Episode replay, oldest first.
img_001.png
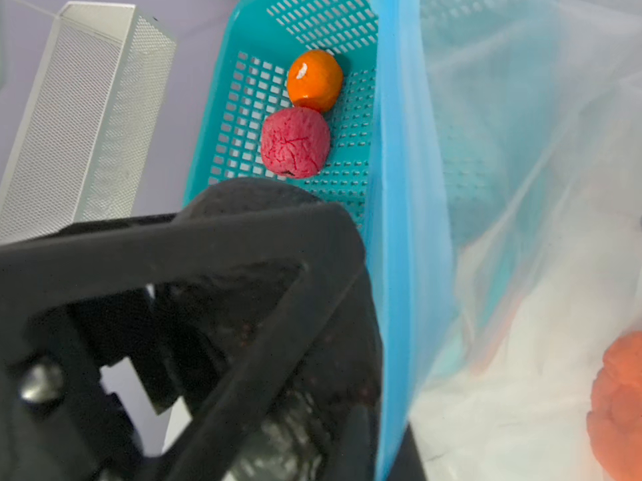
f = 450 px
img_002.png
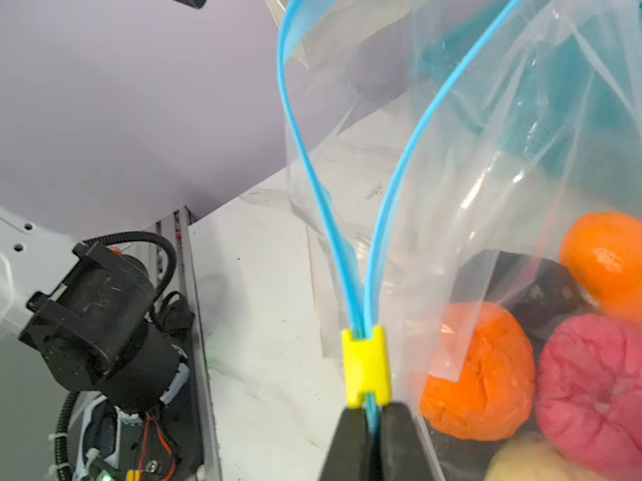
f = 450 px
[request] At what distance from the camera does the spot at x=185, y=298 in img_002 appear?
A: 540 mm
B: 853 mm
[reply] A
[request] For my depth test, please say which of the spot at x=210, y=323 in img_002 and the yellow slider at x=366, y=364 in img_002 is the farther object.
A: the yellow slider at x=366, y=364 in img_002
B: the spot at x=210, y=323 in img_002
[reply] B
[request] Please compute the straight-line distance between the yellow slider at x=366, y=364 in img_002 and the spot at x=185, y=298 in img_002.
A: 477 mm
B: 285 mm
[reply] A
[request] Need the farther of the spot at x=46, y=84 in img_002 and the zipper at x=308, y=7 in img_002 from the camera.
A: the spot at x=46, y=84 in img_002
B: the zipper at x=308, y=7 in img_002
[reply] A
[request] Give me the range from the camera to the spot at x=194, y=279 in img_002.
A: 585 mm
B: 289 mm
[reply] A
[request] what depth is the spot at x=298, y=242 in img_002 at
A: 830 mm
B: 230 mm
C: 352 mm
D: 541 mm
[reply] D
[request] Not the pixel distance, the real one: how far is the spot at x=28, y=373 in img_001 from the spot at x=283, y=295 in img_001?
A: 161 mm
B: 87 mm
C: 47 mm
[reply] C
